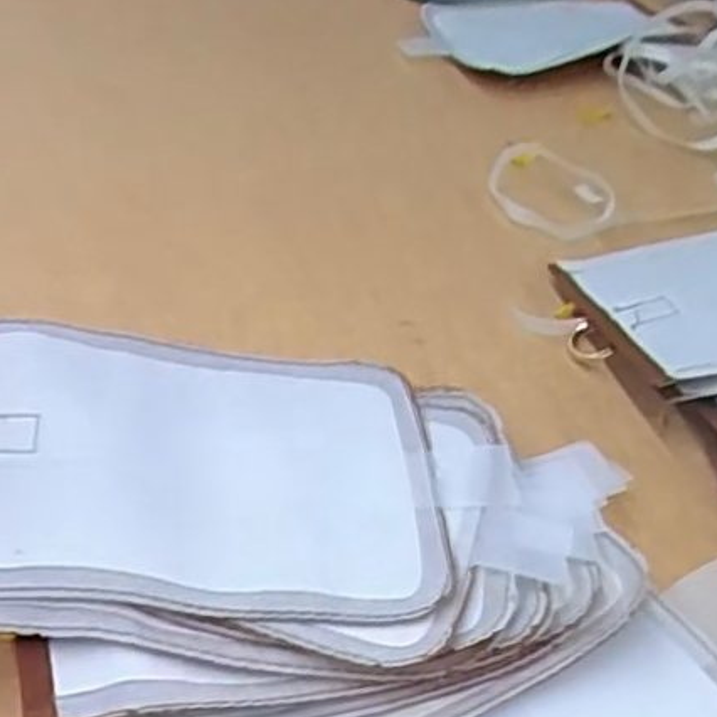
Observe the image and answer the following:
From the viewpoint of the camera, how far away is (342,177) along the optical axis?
58.9 centimetres

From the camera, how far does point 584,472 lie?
0.41 metres

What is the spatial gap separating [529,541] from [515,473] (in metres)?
0.04

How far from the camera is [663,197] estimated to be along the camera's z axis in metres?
0.57

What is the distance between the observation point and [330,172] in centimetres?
59.1

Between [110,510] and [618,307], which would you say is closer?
[110,510]

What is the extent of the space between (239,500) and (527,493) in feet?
0.37

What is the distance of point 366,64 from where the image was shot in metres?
0.68

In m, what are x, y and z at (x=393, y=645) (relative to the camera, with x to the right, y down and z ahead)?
(0.011, 0.095, 0.331)

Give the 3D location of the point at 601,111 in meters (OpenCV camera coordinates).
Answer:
(0.153, -0.155, 0.644)

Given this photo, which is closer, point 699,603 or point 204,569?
point 204,569

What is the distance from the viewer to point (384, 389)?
16.91 inches

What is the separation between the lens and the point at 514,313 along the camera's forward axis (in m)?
0.51

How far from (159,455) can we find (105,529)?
0.04 metres

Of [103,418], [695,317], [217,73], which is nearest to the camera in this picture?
[103,418]

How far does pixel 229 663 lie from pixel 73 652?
1.93 inches

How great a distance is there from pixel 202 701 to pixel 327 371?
6.40 inches

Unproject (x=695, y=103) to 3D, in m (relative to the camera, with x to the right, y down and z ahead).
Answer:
(0.219, -0.166, 0.665)

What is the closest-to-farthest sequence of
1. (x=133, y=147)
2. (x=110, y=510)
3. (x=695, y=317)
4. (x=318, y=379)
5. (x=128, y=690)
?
1. (x=128, y=690)
2. (x=110, y=510)
3. (x=318, y=379)
4. (x=695, y=317)
5. (x=133, y=147)

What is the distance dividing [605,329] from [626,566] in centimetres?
14.8

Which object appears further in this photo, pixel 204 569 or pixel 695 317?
pixel 695 317

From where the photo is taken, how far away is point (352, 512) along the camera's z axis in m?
0.37

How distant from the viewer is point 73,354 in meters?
0.39
